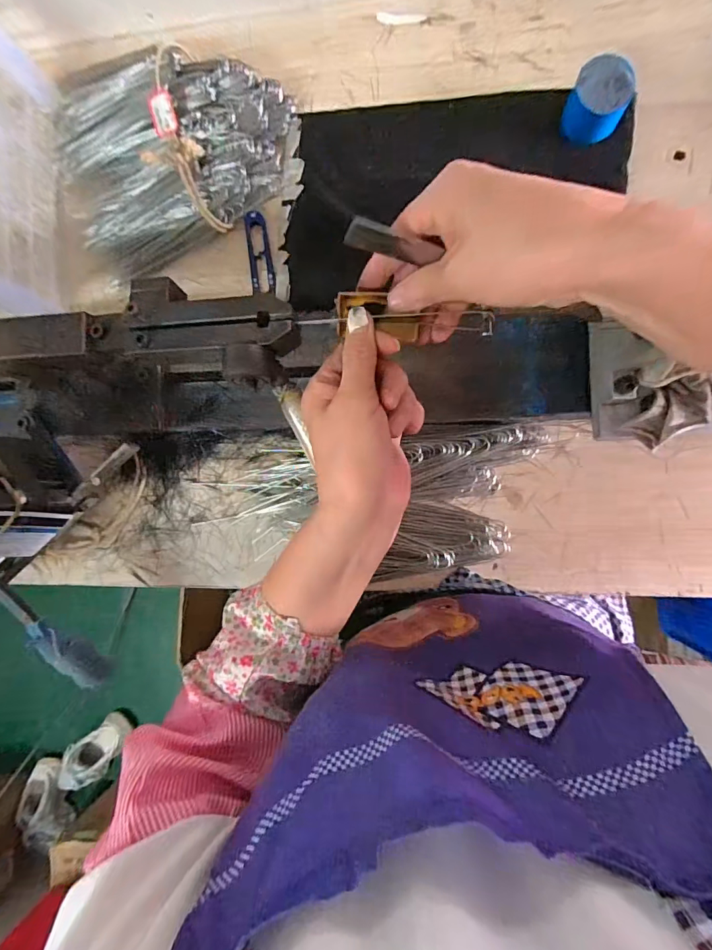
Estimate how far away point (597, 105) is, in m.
0.361
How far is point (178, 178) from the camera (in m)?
0.418
